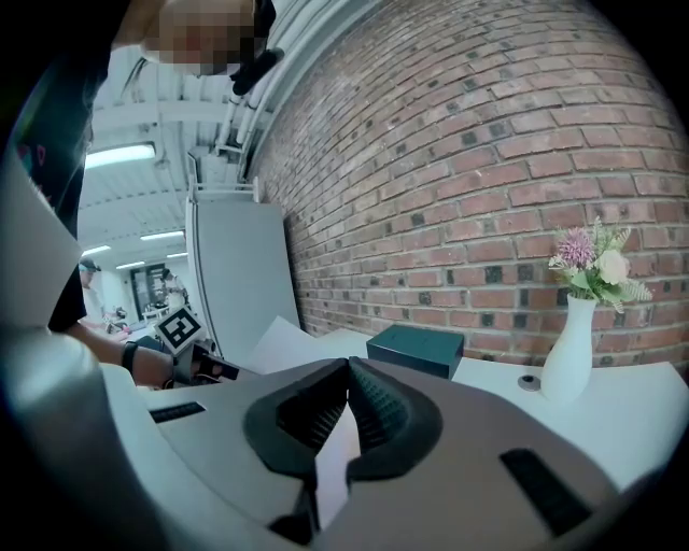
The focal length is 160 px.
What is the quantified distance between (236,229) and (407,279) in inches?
36.74

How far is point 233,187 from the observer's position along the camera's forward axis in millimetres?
1260

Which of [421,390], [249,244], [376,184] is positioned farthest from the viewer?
[249,244]

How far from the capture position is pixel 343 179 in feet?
2.115

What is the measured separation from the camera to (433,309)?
0.464 metres

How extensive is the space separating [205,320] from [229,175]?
2083mm

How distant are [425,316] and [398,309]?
10.0 centimetres

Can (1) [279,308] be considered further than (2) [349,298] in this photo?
Yes

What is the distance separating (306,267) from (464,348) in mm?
888

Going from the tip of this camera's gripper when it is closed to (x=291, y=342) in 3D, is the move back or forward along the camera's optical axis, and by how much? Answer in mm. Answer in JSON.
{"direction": "forward", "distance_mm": 186}

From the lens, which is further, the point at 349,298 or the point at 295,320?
the point at 295,320

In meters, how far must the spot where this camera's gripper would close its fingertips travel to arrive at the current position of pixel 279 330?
0.242

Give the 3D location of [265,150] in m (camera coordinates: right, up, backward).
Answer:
(-0.852, 1.315, -1.337)

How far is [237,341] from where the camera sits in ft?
2.696

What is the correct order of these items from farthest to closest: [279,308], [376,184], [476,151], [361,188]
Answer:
[279,308] > [361,188] > [376,184] > [476,151]

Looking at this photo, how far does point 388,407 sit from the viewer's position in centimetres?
6.5

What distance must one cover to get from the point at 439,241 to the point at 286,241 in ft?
3.406

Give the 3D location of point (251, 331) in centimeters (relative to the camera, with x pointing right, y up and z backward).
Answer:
(-58.4, -33.8, -88.2)

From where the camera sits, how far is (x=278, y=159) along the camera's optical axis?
3.660ft

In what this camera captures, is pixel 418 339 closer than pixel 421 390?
No

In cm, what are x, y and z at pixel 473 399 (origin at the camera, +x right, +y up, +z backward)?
(5.4, -5.3, -4.9)

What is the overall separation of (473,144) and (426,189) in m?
0.183

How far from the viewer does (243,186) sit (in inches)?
51.63

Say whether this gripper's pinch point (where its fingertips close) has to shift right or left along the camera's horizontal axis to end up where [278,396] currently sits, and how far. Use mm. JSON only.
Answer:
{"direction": "left", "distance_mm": 22}

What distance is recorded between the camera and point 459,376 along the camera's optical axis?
1.077 feet

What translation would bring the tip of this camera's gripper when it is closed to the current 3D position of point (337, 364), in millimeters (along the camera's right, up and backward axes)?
(1, -3, 10)

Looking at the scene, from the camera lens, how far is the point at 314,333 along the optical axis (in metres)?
1.057
